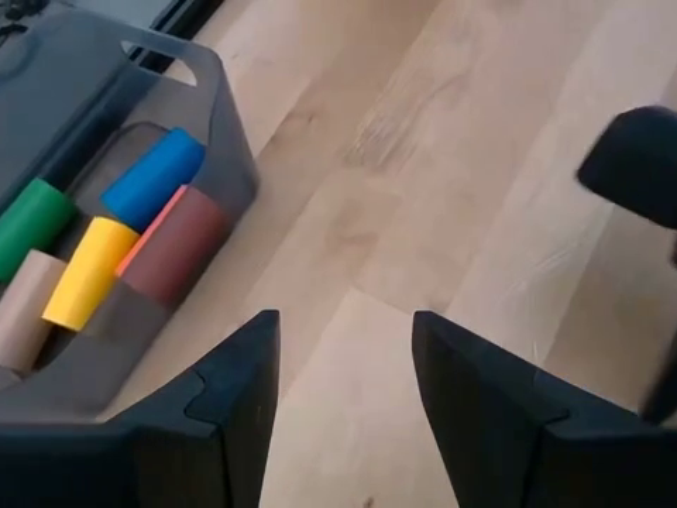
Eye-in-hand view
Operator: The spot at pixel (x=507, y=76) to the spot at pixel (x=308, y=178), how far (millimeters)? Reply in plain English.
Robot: The vector from the spot at pixel (x=507, y=76) to the spot at pixel (x=308, y=178) has a length of 131mm.
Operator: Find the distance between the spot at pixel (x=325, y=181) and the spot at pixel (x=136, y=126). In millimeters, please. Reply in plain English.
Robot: The distance of the spot at pixel (x=325, y=181) from the spot at pixel (x=136, y=126) is about 147mm.
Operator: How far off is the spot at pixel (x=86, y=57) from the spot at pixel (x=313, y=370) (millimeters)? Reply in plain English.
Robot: Measured point to point, the spot at pixel (x=313, y=370) and the spot at pixel (x=86, y=57) are 234mm apart.
